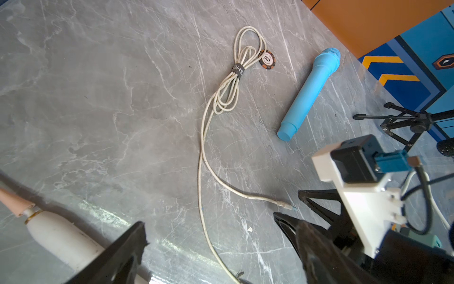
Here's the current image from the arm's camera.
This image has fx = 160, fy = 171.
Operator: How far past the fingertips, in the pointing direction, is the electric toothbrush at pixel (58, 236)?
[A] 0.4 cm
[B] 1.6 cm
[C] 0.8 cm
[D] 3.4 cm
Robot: D
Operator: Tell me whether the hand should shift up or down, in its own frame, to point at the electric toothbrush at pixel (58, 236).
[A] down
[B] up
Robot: A
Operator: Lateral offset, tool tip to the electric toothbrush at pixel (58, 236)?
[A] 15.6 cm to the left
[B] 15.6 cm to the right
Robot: A
